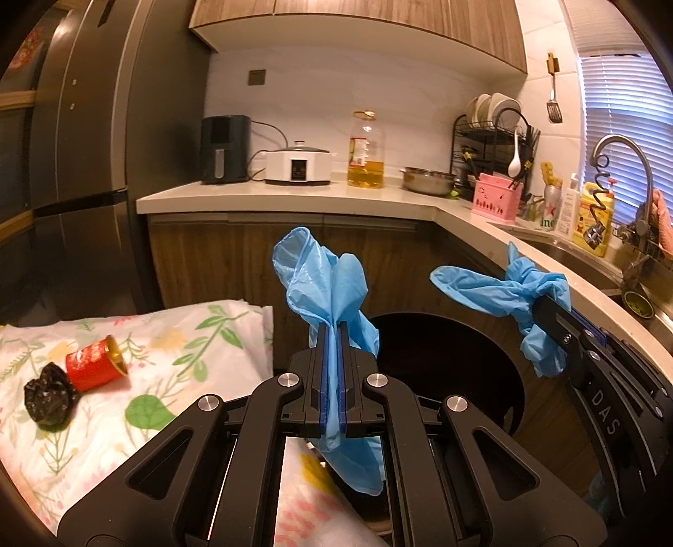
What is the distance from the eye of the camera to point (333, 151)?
3.889ft

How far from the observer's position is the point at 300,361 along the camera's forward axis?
0.308ft

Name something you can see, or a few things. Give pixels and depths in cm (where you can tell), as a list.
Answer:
- floral tablecloth (181, 379): 28.5 cm
- pale L-shaped counter (295, 198): 71.6 cm
- oil bottle (365, 150): 98.5 cm
- black trash bin (496, 362): 26.5 cm
- tall fridge (101, 168)
- black crumpled wad (49, 394)

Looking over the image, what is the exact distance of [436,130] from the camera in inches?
45.73

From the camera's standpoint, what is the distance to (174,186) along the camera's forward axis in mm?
912

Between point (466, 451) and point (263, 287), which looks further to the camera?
point (263, 287)

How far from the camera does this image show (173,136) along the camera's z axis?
815 millimetres

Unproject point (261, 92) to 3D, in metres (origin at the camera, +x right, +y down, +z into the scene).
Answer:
(-0.363, -0.889, 1.038)

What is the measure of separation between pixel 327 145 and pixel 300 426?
1286mm

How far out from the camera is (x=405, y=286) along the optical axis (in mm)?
874

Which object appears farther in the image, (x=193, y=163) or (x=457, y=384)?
(x=193, y=163)

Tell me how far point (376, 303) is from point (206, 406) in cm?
85.6

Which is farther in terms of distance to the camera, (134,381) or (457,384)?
(457,384)

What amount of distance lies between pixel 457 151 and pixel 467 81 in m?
0.466

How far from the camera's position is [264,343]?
1.448 feet

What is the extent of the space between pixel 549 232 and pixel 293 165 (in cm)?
100.4

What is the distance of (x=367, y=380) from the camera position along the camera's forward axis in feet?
0.256

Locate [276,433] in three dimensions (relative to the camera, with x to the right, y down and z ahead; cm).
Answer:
(-1.6, 4.5, 5.8)
